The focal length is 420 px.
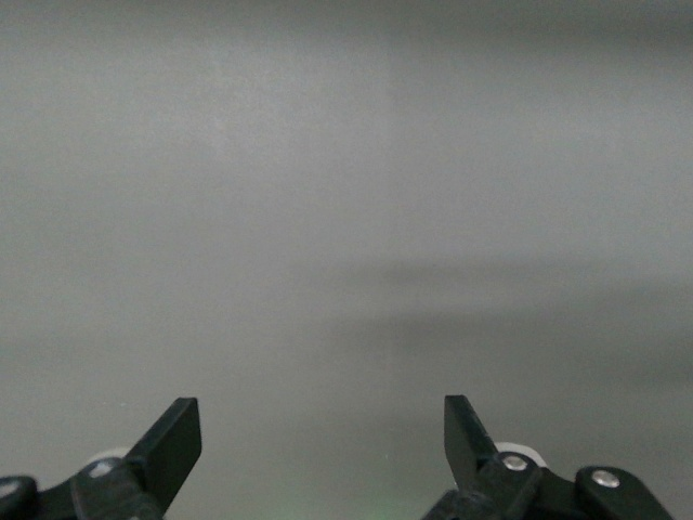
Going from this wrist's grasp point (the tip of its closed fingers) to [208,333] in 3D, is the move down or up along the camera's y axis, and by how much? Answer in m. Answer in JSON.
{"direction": "down", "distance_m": 0.032}

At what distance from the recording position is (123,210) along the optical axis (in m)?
0.534

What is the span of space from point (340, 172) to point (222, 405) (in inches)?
14.47

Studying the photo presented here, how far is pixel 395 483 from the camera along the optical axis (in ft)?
2.090

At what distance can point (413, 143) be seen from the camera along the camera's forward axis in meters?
0.526

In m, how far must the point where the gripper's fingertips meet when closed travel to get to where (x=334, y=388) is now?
0.449

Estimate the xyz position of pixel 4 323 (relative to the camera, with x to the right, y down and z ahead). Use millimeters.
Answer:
(-467, 79, 563)

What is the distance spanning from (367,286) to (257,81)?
0.291 meters

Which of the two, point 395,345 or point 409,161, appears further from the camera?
point 395,345

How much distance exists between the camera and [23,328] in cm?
56.5

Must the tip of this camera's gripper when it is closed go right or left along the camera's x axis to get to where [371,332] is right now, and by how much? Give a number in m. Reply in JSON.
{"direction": "right", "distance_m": 0.041}

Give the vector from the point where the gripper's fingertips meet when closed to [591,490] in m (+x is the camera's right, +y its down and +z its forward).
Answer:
(0.065, -0.011, -0.071)

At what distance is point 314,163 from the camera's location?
1.733 feet

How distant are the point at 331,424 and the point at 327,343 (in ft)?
0.413

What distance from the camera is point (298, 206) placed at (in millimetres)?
539

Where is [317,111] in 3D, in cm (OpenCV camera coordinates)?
(-3.9, -18.9, 51.4)

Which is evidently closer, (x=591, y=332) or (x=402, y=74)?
(x=402, y=74)

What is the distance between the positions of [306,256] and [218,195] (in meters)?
0.137

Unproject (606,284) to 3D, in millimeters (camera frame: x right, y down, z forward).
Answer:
(355, 27, 576)

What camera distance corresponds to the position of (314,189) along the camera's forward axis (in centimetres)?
53.5

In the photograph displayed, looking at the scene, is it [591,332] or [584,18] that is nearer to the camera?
[584,18]

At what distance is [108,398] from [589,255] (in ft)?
2.291

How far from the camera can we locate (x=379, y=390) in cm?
60.1

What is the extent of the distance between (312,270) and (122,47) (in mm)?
350

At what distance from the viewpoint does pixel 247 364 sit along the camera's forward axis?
586mm
